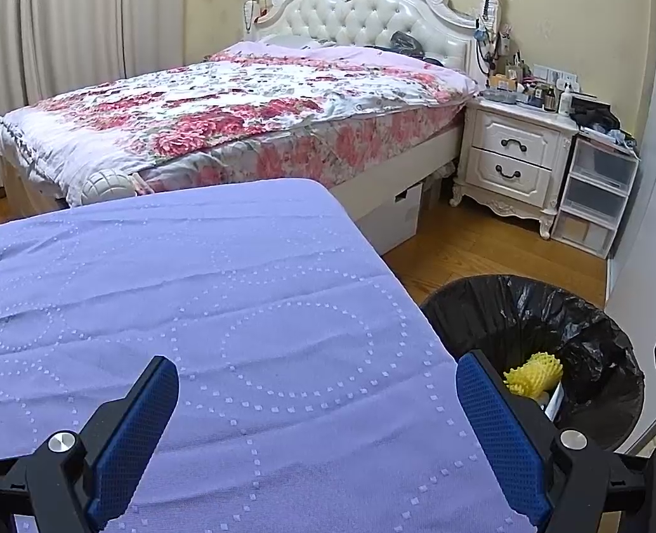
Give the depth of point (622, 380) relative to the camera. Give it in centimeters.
It's 33.2 centimeters away.
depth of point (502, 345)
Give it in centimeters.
It's about 43.5 centimeters away.
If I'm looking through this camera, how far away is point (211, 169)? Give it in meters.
I'd say 0.702 meters.
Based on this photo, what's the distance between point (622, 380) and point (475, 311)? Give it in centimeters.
That's roughly 20.4 centimeters.
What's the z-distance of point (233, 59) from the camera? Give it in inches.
Somewhere near 84.7 inches.
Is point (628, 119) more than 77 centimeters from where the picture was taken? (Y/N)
Y
